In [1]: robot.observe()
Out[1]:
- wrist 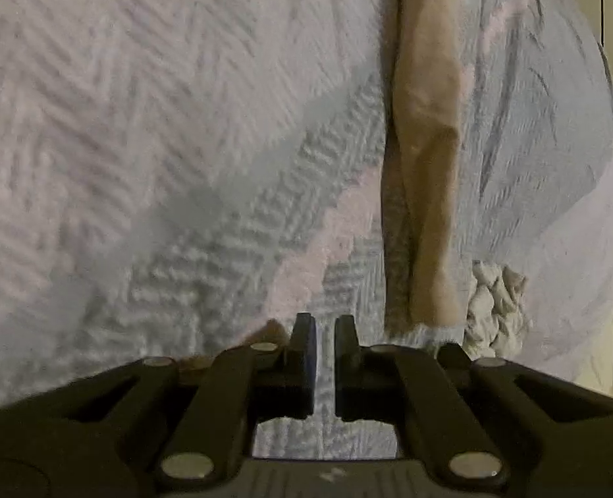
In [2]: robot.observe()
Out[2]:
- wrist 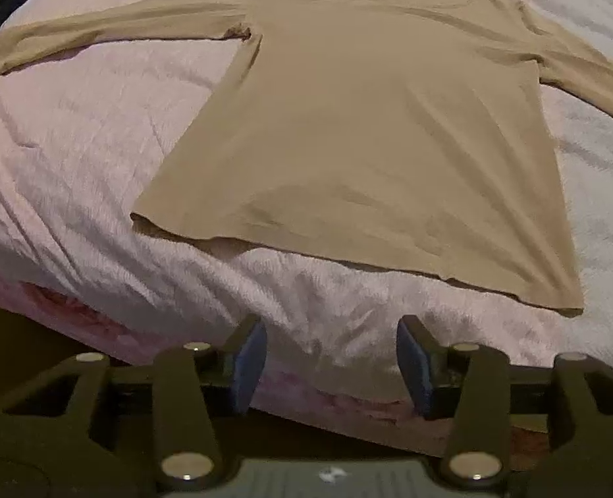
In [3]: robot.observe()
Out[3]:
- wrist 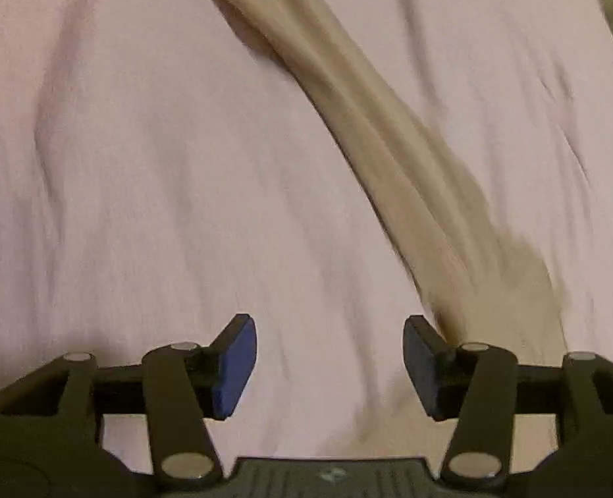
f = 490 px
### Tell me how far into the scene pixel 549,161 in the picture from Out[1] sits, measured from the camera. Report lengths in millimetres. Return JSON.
{"estimate_mm": 587}

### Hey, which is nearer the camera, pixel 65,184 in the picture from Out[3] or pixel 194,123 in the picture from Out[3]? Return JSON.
{"estimate": "pixel 65,184 in the picture from Out[3]"}

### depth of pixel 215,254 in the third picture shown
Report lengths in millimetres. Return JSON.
{"estimate_mm": 268}

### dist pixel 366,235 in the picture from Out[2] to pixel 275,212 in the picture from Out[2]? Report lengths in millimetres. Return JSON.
{"estimate_mm": 87}

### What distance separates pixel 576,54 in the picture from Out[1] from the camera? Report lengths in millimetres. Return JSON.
{"estimate_mm": 690}

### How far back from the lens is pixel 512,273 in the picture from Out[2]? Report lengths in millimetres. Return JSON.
{"estimate_mm": 423}

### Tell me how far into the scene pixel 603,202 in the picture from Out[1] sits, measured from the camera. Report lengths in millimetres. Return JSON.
{"estimate_mm": 672}

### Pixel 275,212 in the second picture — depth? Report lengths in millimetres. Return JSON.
{"estimate_mm": 454}

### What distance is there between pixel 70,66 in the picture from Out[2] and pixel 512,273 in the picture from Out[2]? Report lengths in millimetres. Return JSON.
{"estimate_mm": 616}

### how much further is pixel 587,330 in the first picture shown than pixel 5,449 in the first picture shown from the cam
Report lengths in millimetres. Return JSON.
{"estimate_mm": 637}

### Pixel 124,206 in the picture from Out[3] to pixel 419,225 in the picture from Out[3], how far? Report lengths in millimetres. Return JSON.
{"estimate_mm": 228}

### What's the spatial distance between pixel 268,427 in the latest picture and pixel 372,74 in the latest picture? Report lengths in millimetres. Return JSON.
{"estimate_mm": 276}

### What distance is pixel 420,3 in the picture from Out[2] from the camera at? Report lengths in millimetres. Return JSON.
{"estimate_mm": 611}

